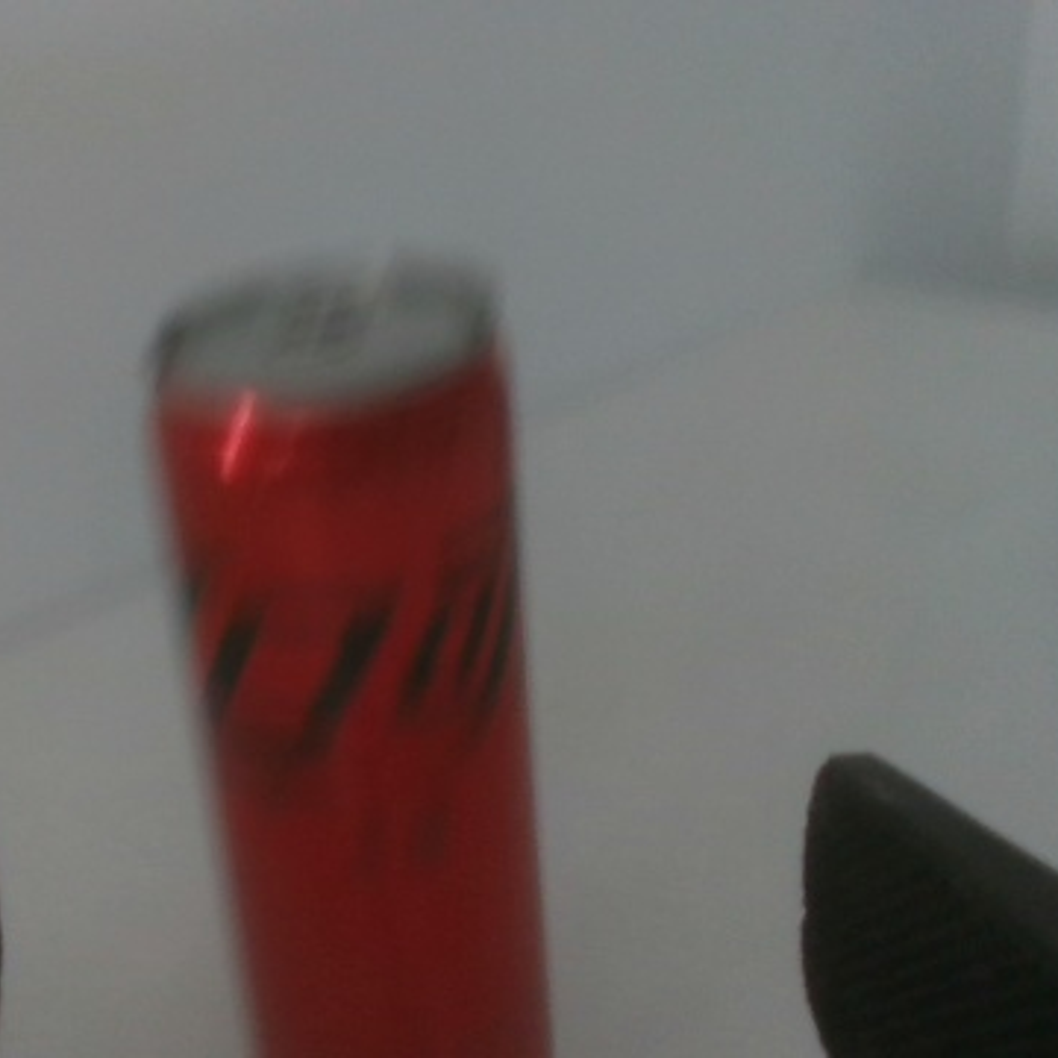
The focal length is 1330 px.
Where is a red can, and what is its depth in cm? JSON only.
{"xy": [365, 603], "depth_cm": 19.8}
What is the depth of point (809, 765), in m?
0.332
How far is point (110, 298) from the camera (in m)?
0.435
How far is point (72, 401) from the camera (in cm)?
43.8
